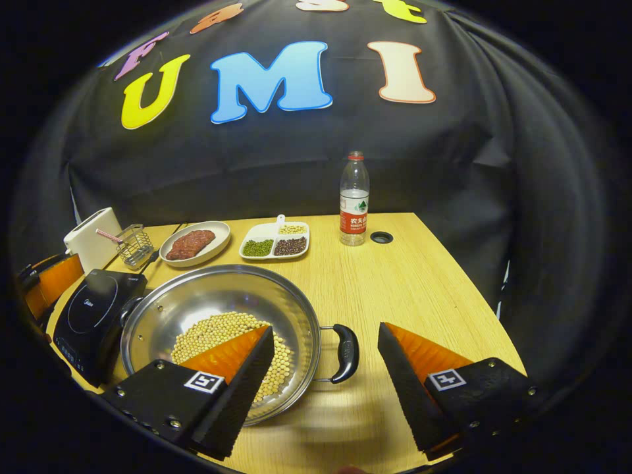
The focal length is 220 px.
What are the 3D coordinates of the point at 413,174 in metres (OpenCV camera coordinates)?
(0.268, -0.197, 0.516)

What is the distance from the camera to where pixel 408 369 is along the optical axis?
78mm

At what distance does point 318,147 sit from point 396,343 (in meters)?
0.527

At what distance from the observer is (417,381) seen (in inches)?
2.60

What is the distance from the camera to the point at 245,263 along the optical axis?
1.405 feet

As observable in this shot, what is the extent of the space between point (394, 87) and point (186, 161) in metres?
0.645

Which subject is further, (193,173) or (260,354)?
(193,173)

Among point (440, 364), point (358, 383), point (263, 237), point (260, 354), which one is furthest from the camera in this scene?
point (263, 237)

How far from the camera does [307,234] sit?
48.9 cm

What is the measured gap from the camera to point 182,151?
0.510 meters

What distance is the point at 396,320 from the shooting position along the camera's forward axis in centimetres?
26.6

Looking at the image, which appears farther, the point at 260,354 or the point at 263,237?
the point at 263,237

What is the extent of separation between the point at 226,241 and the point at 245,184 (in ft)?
0.689

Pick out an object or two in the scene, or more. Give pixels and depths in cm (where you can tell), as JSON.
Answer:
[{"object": "pot", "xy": [216, 271], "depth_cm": 29.7}, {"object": "water bottle", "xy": [354, 201]}, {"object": "cooktop", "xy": [91, 313]}]

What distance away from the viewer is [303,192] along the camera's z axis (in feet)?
1.889

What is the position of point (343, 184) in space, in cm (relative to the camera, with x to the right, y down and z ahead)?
(5.5, -12.0, 40.6)

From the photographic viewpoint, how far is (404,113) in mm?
428

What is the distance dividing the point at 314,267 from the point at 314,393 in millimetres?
259
